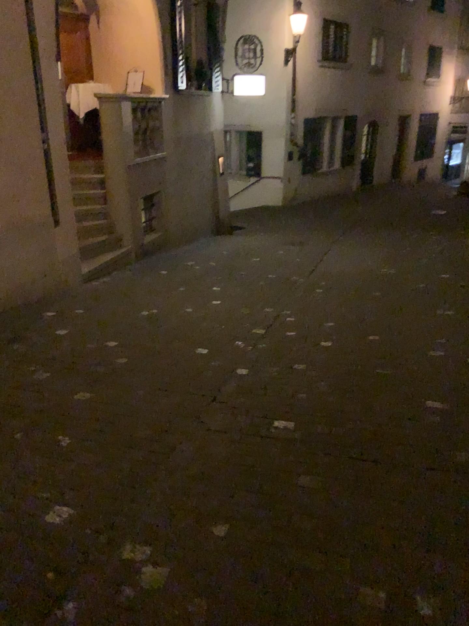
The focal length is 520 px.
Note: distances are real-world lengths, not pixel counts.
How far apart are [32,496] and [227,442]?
101cm

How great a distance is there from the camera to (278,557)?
75.7 inches

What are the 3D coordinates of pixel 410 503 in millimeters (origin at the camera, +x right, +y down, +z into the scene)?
(771, 860, 2271)

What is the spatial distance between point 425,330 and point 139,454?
10.2ft

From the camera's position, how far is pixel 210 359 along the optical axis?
403 centimetres

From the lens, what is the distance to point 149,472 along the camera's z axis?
2496 mm

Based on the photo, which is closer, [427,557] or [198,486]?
[427,557]

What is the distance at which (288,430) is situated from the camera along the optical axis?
2.95 metres

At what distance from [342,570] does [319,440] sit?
1.00 m

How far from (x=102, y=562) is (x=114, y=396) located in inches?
57.7

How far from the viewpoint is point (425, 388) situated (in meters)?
3.53

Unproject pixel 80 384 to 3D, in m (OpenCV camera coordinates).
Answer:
(-1.01, 0.51, 3.43)

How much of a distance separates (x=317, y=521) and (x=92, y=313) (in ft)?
11.1

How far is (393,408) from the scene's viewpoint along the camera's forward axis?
10.6 ft

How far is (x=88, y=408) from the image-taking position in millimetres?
3104

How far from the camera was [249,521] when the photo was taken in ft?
7.03

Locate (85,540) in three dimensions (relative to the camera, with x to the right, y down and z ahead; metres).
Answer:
(-0.57, 0.91, 2.02)

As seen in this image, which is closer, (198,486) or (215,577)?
(215,577)

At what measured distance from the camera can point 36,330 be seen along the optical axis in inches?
174

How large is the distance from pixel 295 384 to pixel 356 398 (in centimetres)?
44
